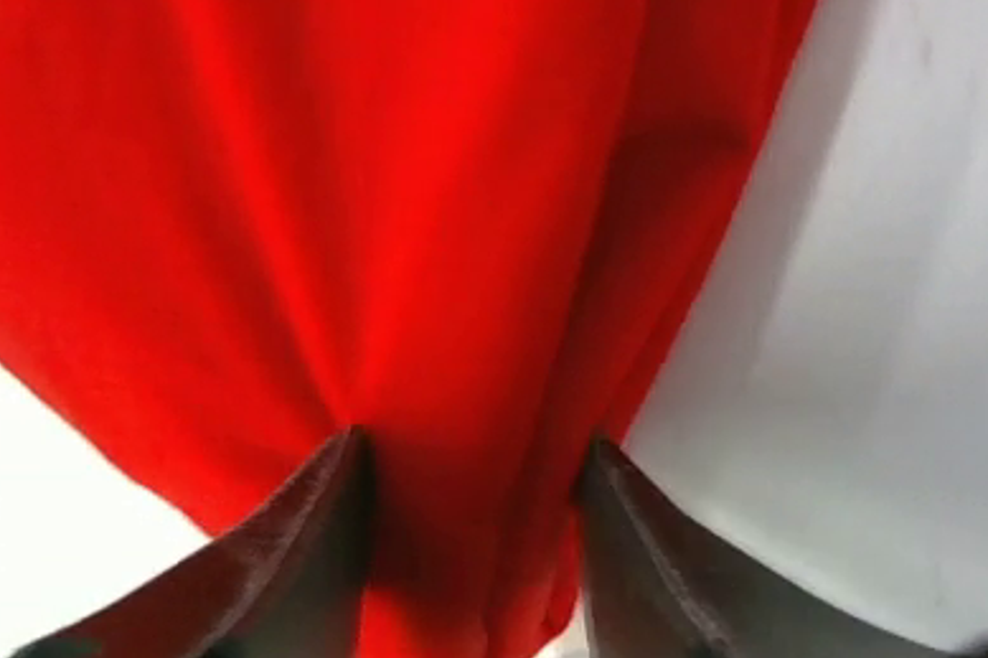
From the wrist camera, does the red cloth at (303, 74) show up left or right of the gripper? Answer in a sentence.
To reach the red cloth at (303, 74), the hand has to go left.
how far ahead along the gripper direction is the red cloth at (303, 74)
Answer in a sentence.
The remaining forward travel before the fingers are even with the red cloth at (303, 74) is 0.056 metres.
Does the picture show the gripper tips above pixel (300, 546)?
Yes.
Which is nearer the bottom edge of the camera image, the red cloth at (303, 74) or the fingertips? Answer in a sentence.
The fingertips are nearer the bottom of the camera image than the red cloth at (303, 74).
